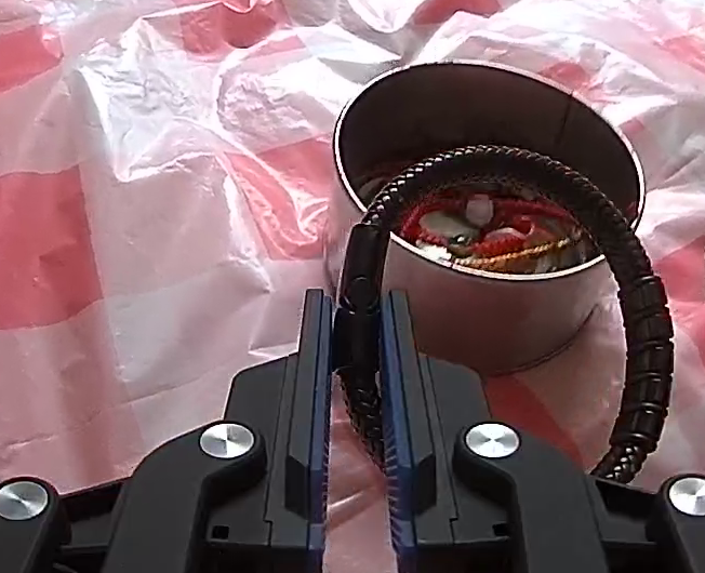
1. Tell me how far into the scene the point at (114, 191) sits, measured from the camera.
1. 13.1 cm
2. 62.6 cm
3. 37.2 cm
4. 22.1 cm
4
2. Find the depth of the point at (161, 122).
1. 24.4 cm
2. 11.6 cm
3. 2.6 cm
4. 5.5 cm
1
3. Report the depth value at the point at (585, 538).
1. 13.1 cm
2. 6.9 cm
3. 3.7 cm
4. 24.5 cm
2
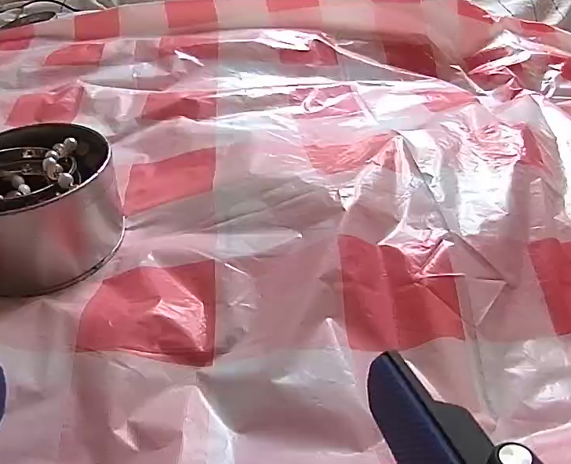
4. Tell me how far into the scene the point at (409, 52) sits, measured from the camera.
1. 24.5 cm
2. 47.6 cm
2
5. Find the depth of the point at (190, 346).
1. 33.3 cm
2. 18.9 cm
2
6. Report the depth value at the point at (390, 180).
1. 12.7 cm
2. 26.0 cm
3. 6.2 cm
4. 3.0 cm
2
